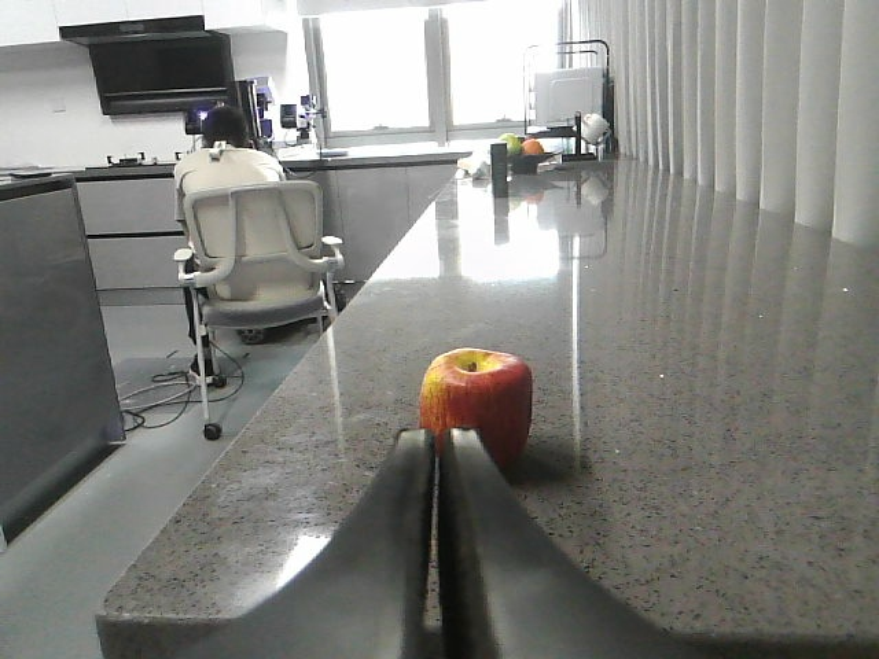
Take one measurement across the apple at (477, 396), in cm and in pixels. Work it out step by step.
Actual span ≈ 6.7 cm
Opposite edges: (426, 370), (531, 424)
Span in pixels = √((531 − 426)² + (424 − 370)²) = 118 px
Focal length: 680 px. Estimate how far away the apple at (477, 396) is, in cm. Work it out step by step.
Depth = focal length × actual span / span in pixels = 680 × 6.7 / 118 = 38.6 cm
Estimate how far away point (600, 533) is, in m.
0.334
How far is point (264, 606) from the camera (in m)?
0.072
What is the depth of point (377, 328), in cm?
70.0
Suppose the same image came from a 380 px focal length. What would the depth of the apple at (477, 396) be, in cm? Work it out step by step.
Depth = focal length × actual span / span in pixels = 380 × 6.7 / 118 = 21.6 cm
